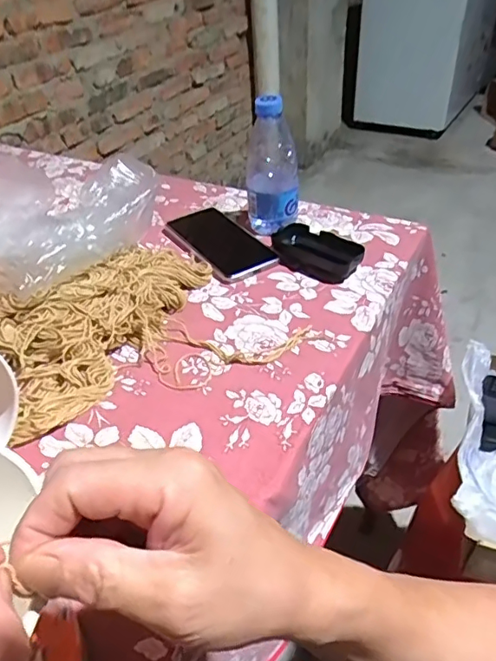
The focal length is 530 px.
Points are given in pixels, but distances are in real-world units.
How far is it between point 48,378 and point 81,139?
1.370 m

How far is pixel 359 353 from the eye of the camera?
51.3 cm

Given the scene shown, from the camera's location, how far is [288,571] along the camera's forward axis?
20.9 cm

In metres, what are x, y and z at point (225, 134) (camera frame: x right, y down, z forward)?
(-0.107, -0.914, 2.448)

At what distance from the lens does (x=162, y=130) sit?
200.7 cm

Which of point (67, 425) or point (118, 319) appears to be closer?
point (67, 425)

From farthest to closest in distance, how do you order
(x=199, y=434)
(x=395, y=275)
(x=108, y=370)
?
1. (x=395, y=275)
2. (x=108, y=370)
3. (x=199, y=434)

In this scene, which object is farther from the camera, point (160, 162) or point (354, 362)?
point (160, 162)

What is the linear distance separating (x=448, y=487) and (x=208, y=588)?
1.961 ft

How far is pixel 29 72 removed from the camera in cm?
142.5

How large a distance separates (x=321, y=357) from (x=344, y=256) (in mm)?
163

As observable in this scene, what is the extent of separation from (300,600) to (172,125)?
2071 millimetres

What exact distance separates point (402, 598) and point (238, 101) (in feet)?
8.561

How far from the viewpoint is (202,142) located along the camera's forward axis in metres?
2.232

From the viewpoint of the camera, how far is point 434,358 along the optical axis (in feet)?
2.499

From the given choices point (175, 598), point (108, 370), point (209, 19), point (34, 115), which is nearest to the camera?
point (175, 598)

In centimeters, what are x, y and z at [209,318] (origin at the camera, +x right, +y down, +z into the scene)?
(-4.1, -1.2, 55.6)

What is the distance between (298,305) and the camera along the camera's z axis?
56.1 centimetres

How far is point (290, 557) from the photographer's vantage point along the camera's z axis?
0.214 m

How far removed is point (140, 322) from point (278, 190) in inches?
10.79

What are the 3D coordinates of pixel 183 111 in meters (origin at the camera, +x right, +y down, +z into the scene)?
(-0.259, -0.878, 2.109)

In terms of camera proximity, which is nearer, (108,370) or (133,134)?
(108,370)

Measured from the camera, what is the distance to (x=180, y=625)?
185 millimetres
